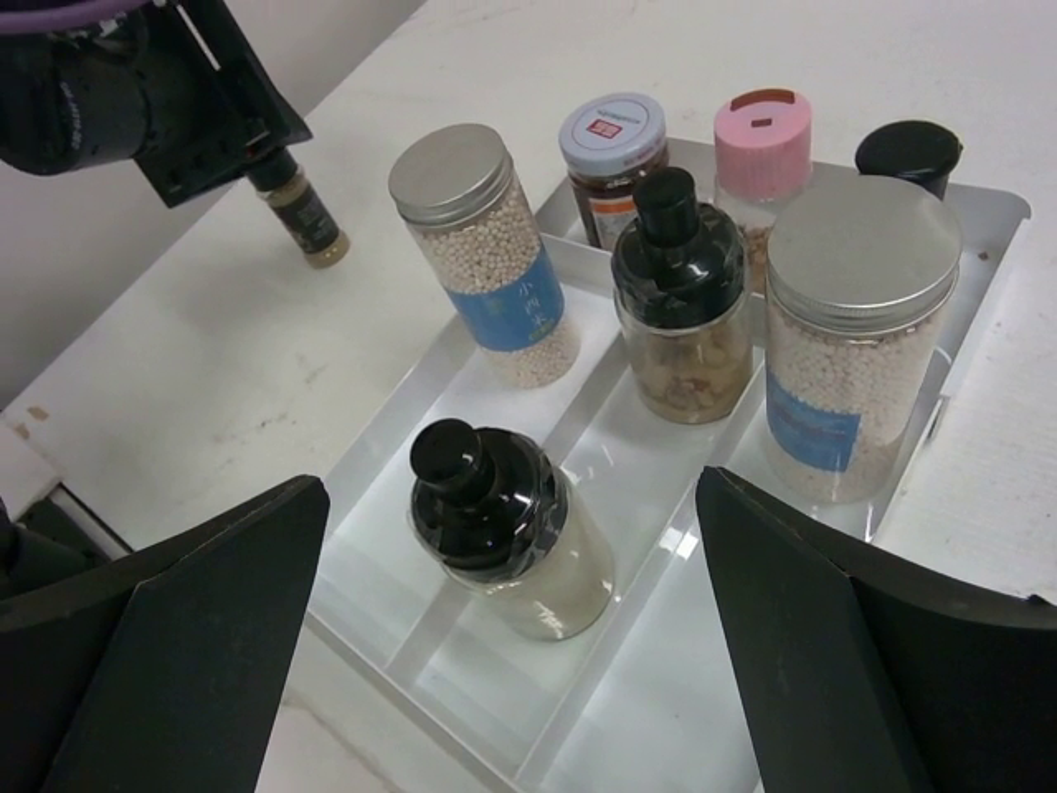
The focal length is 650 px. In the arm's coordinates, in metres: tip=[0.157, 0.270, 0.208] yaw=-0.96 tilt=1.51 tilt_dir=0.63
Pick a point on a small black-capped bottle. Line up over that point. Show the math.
Small black-capped bottle: pixel (497, 512)
Spot straight below the gripper: (645, 679)
Offset right in the picture ~ -0.028 m
Offset up in the picture ~ 0.029 m
Picture right, in the arm's axes = (cos(yaw), sin(yaw)) = (cos(-0.96), sin(-0.96)) = (0.574, -0.819)
Picture up, in the arm's axes = (-sin(yaw), cos(yaw)) = (0.819, 0.574)
Move = offset right * picture right + offset up * picture up = -0.028 * (0.574, -0.819) + 0.029 * (0.819, 0.574) = (0.008, 0.040) m
Goal = tip + move = (0.157, 0.270) + (0.008, 0.040) = (0.165, 0.310) m
Length of the move = sqrt(0.008**2 + 0.040**2) = 0.041 m
Lined up to begin with (within 0.02 m)? 0.041 >= 0.02, so no
